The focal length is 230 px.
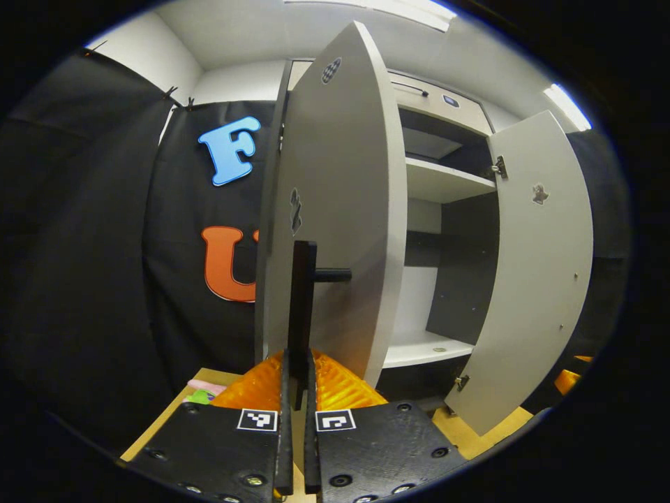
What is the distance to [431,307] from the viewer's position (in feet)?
2.316

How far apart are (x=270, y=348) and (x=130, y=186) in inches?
28.55

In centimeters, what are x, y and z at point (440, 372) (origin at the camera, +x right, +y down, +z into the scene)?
(34.4, 41.5, 54.0)

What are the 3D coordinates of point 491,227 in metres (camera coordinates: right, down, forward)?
(0.382, -0.066, 0.440)

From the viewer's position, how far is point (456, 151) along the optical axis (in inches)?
21.03

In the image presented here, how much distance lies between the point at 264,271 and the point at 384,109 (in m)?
0.277

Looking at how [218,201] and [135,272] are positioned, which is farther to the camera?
[218,201]

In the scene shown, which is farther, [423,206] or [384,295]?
[423,206]

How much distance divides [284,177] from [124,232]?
62.7 centimetres

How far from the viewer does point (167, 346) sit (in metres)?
0.663

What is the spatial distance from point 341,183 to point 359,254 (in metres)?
0.063

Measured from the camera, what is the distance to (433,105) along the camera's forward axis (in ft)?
1.181

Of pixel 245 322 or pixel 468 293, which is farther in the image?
pixel 245 322

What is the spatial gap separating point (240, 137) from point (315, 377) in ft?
3.089

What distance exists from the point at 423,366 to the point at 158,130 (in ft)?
4.556

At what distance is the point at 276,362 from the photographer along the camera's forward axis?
0.110 meters

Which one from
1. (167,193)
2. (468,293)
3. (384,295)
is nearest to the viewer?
(384,295)

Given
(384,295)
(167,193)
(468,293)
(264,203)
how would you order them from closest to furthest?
(384,295), (264,203), (468,293), (167,193)

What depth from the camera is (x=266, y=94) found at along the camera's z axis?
2.510ft

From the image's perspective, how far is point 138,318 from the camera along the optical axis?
523mm

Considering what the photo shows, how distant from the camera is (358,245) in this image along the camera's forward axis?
0.136 metres

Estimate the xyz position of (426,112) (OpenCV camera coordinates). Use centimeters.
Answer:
(21.0, -33.4, 36.1)

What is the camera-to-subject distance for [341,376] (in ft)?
0.320
